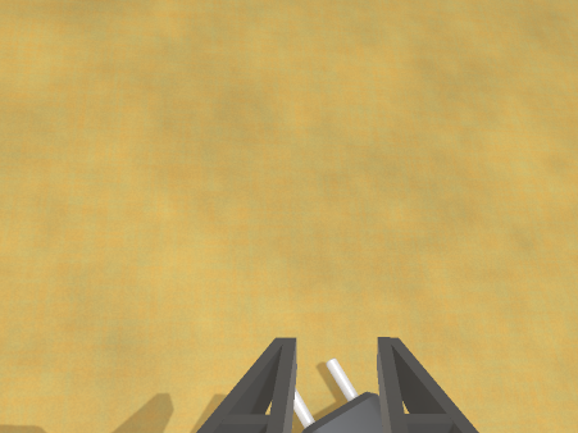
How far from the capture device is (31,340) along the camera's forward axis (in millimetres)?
250

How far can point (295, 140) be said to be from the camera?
1.035 feet

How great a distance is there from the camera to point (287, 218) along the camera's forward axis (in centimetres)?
29.3

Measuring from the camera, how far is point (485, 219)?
1.015ft

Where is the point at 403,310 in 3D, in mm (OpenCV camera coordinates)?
(48, 39, 279)

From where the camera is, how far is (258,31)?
348 millimetres

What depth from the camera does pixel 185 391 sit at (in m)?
0.249

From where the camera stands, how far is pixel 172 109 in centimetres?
31.3

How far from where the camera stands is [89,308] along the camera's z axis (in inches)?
10.21

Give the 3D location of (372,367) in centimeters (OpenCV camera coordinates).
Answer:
(3.3, 5.9, 26.4)

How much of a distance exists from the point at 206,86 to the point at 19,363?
149mm

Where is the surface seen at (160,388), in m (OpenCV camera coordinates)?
(-0.046, 0.062, 0.248)

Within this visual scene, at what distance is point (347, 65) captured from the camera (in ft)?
1.134

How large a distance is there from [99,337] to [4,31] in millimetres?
159
